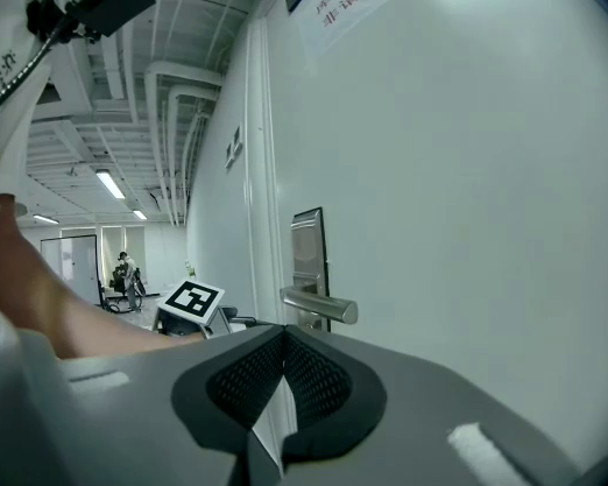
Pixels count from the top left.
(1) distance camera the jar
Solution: No jar in view, so I can't say.
(2) What distance is the spot at pixel x=157, y=311 from the camera at?
Solution: around 16.9 cm
(3) Find a handle and give the pixel.
Solution: x=322, y=308
(4) what is distance of the spot at pixel x=165, y=275 to the camera
Solution: around 287.0 cm
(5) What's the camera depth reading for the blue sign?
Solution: This image doesn't seem to have a blue sign in it.
